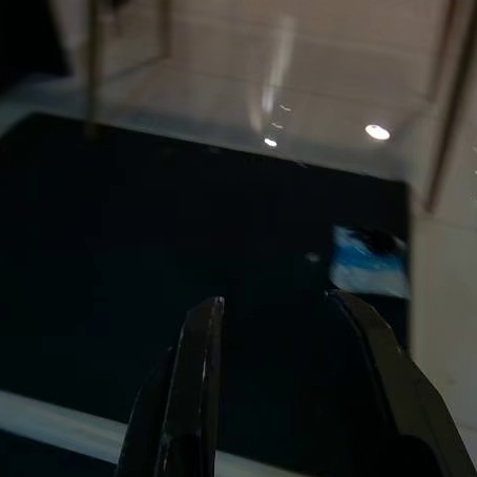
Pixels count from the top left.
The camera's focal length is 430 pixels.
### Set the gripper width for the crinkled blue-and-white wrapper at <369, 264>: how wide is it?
around 17.4 cm

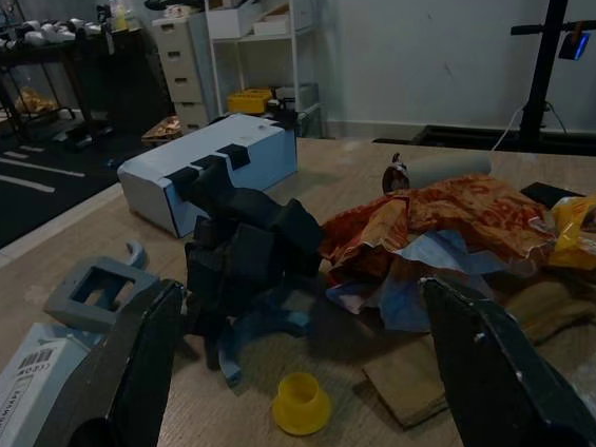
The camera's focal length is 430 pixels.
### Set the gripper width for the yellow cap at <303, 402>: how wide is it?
around 3.2 cm

